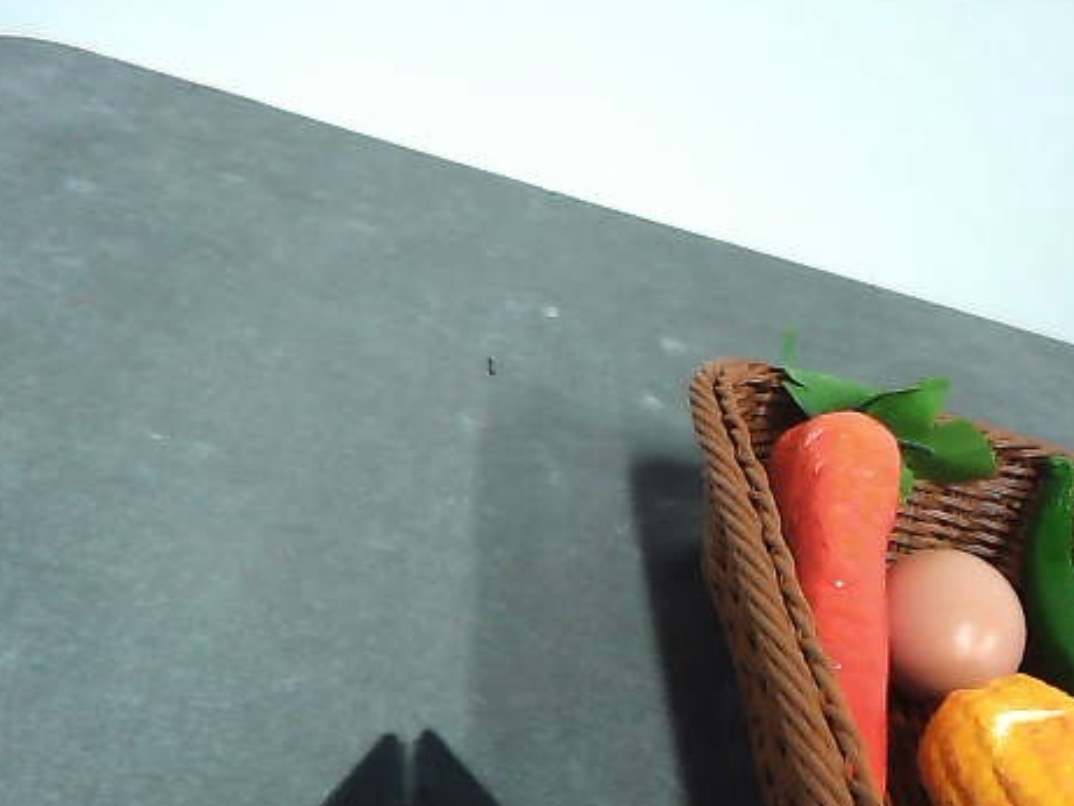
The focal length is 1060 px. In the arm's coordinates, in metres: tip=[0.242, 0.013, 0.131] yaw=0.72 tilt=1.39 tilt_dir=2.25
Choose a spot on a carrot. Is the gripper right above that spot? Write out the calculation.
Carrot: pixel (844, 539)
Going straight down, the gripper lands: below the picture
Offset right in the picture ≈ 0.147 m
Offset up in the picture ≈ 0.183 m
Picture right, in the arm's axes = (cos(yaw), sin(yaw)) = (cos(0.72), sin(0.72)) = (0.752, 0.659)
Picture up, in the arm's axes = (-sin(yaw), cos(yaw)) = (-0.659, 0.752)
Move = offset right × picture right + offset up × picture up = 0.147 × (0.752, 0.659) + 0.183 × (-0.659, 0.752) = (-0.010, 0.234) m
New position = tip + move = (0.242, 0.013) + (-0.010, 0.234) = (0.232, 0.247) m
Distance to move = √((-0.010)² + 0.234²) = 0.234 m
Lined up (within 0.02 m)? 0.234 ≥ 0.02, so no
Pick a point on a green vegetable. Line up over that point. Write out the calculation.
Green vegetable: pixel (1068, 597)
Going straight down, the gripper lands: below the picture
Offset right in the picture ≈ 0.246 m
Offset up in the picture ≈ 0.206 m
Picture right, in the arm's axes = (cos(yaw), sin(yaw)) = (cos(0.72), sin(0.72)) = (0.752, 0.659)
Picture up, in the arm's axes = (-sin(yaw), cos(yaw)) = (-0.659, 0.752)
Move = offset right × picture right + offset up × picture up = 0.246 × (0.752, 0.659) + 0.206 × (-0.659, 0.752) = (0.049, 0.317) m
New position = tip + move = (0.242, 0.013) + (0.049, 0.317) = (0.291, 0.330) m
Distance to move = √(0.049² + 0.317²) = 0.321 m
Already lined up (within 0.02 m)? 0.321 ≥ 0.02, so no
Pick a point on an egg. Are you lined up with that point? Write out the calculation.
Egg: pixel (956, 623)
Going straight down, the gripper lands: below the picture
Offset right in the picture ≈ 0.181 m
Offset up in the picture ≈ 0.163 m
Picture right, in the arm's axes = (cos(yaw), sin(yaw)) = (cos(0.72), sin(0.72)) = (0.752, 0.659)
Picture up, in the arm's axes = (-sin(yaw), cos(yaw)) = (-0.659, 0.752)
Move = offset right × picture right + offset up × picture up = 0.181 × (0.752, 0.659) + 0.163 × (-0.659, 0.752) = (0.029, 0.242) m
New position = tip + move = (0.242, 0.013) + (0.029, 0.242) = (0.271, 0.255) m
Distance to move = √(0.029² + 0.242²) = 0.244 m
Lined up (within 0.02 m)? 0.244 ≥ 0.02, so no
